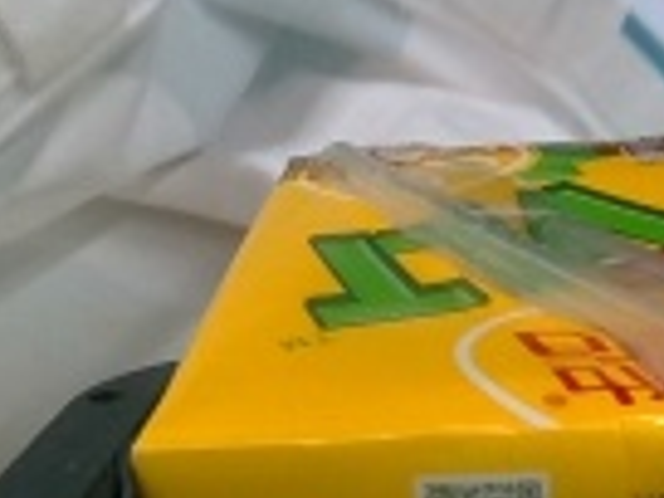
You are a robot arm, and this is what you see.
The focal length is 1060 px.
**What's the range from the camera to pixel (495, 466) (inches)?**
2.8 inches

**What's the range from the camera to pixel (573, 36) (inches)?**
11.3 inches

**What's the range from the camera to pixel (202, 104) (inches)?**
10.7 inches

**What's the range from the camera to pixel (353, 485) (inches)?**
2.9 inches

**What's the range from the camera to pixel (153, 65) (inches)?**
9.5 inches

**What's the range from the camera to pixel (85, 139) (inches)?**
8.5 inches

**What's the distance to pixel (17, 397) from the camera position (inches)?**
9.5 inches

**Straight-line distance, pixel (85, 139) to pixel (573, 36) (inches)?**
5.4 inches

